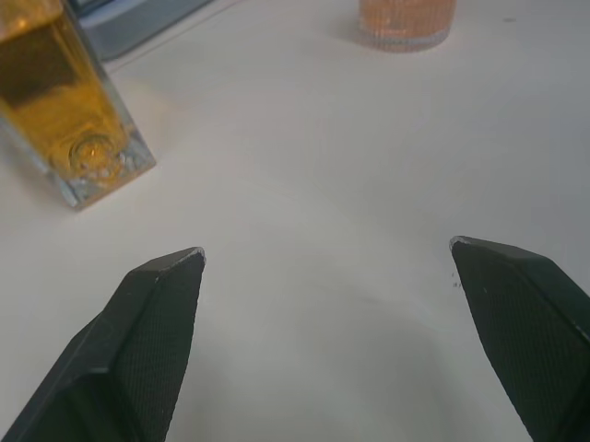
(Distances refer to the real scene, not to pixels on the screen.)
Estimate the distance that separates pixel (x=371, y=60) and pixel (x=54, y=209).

8.9 in

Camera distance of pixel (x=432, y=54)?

9.9 in

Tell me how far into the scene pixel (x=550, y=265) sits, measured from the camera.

2.8 in

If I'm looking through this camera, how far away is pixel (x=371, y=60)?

10.2 in

